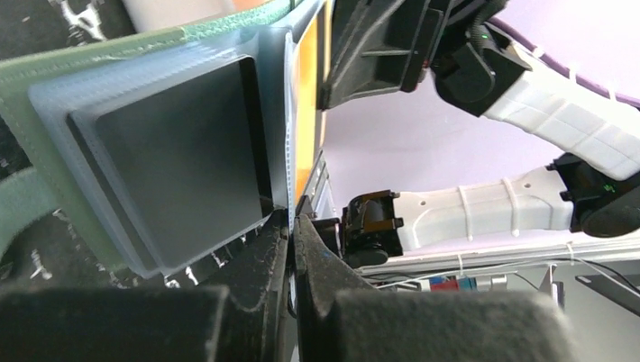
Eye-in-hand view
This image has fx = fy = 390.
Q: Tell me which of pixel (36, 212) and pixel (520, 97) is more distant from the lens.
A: pixel (520, 97)
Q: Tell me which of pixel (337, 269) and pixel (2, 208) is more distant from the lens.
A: pixel (2, 208)
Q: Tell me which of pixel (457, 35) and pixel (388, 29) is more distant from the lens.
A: pixel (457, 35)
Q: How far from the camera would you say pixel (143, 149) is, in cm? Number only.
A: 11.6
